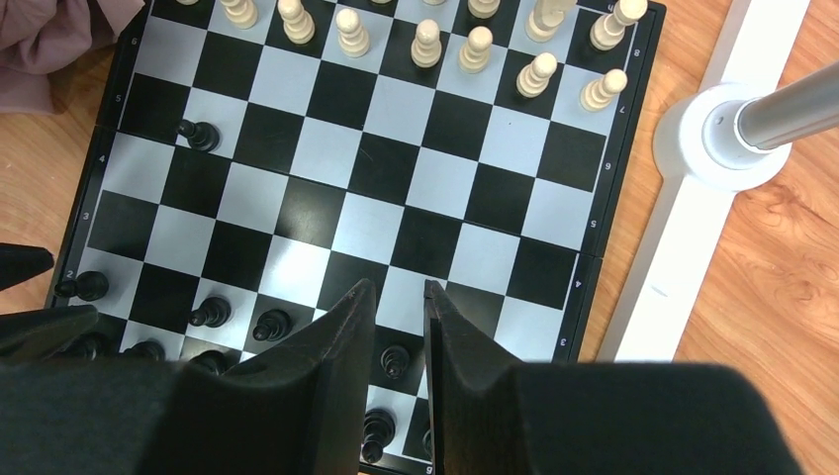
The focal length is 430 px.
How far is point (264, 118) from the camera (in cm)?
22.5
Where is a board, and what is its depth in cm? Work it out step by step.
Pixel: (394, 175)
Edges: (94, 131), (601, 260)
Span in pixels = √((601 − 94)² + (260 − 131)²) = 523 px
True span ≈ 28.0 cm
Depth = focal length × true span ÷ span in pixels = 430 × 28.0 ÷ 523 = 23.0 cm
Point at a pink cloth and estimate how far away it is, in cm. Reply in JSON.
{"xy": [50, 29], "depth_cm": 20.8}
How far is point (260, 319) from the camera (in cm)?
22.1
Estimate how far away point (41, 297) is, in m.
0.239
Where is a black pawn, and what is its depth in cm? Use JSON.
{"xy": [88, 287], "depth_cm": 21.7}
